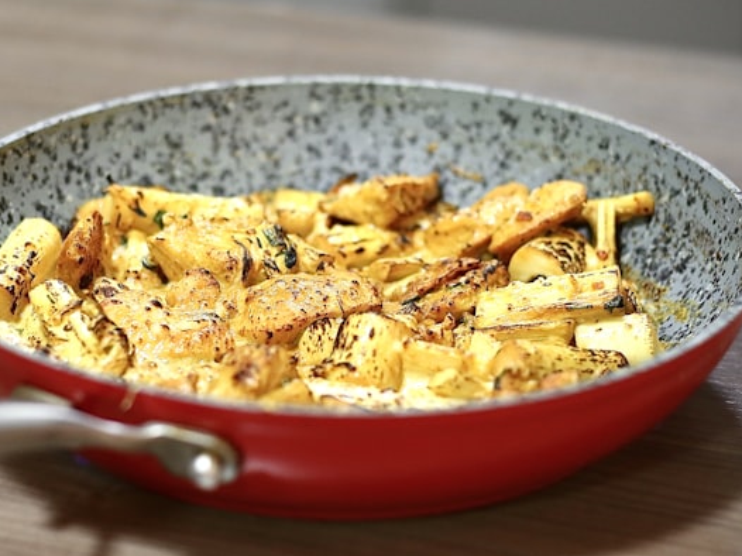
Before I go further, how long is the golden potato piece at pixel column 174, row 208 (mm)? Digits only.
50
What's the camera depth reading for the chicken piece at pixel column 301, row 304 (mm)? Digits only.
643
